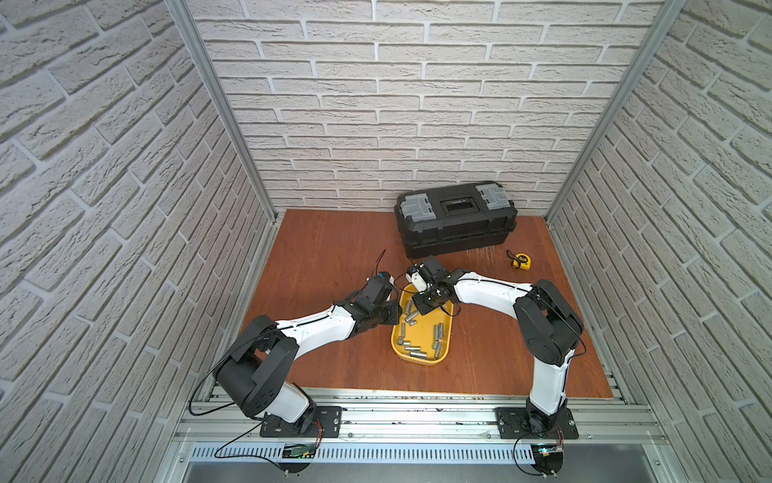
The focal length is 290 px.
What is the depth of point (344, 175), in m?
1.123
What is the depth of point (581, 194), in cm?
107.4
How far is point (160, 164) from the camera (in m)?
0.667
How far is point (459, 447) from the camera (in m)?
0.729
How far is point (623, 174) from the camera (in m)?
0.869
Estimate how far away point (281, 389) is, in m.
0.478
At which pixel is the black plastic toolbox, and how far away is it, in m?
(438, 222), 0.974 m
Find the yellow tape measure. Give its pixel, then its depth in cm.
(521, 261), 106.0 cm
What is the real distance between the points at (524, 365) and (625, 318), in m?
0.331
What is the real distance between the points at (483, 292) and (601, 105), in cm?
76.1
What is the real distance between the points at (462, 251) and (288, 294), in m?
0.654
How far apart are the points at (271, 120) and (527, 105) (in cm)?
82.1
